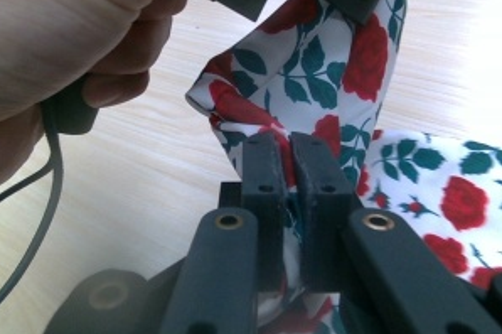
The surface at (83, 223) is zero millimetres above the work surface.
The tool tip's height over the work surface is one hundred eight millimetres.
